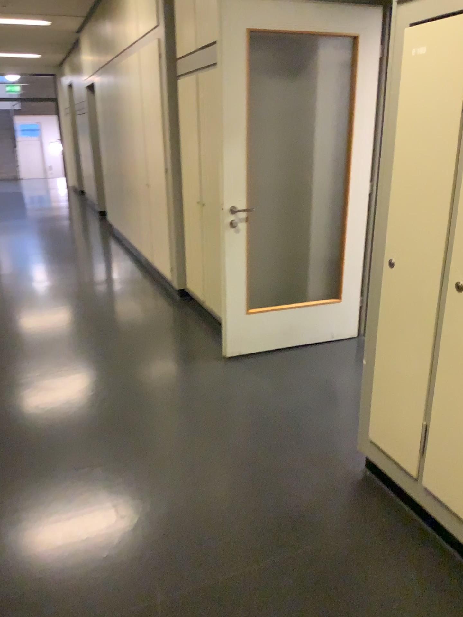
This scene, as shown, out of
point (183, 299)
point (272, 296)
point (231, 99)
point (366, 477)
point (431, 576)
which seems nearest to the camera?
point (431, 576)

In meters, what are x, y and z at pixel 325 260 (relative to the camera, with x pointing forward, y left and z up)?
(3.51, -0.65, 0.28)

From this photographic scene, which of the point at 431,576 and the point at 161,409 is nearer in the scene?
the point at 431,576

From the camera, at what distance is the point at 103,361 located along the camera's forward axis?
3.42 metres

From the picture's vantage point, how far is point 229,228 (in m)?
3.12

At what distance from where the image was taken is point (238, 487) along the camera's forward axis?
218cm

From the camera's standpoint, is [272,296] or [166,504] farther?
[272,296]

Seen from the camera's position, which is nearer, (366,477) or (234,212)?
(366,477)

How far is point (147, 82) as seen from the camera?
4.68m

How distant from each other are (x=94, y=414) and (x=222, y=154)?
1653 millimetres

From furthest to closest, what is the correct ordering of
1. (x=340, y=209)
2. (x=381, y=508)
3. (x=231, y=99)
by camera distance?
1. (x=340, y=209)
2. (x=231, y=99)
3. (x=381, y=508)

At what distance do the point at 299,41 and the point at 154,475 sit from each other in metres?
2.59

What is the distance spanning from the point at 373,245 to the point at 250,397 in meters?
1.29

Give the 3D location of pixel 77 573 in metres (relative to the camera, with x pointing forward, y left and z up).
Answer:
(1.77, 0.53, -0.94)

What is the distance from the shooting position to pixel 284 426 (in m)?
2.63

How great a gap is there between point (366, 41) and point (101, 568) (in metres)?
3.07

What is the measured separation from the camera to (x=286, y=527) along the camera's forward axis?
1958 millimetres

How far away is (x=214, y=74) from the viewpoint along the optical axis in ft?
10.9

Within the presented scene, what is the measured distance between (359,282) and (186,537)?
7.20ft

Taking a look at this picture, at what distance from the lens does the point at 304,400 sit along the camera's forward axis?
9.50 feet

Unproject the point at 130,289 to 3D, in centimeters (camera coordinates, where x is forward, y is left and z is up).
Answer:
(496, 97, 12)

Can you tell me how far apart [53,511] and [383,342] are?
4.87 feet

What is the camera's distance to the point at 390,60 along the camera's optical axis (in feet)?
5.84
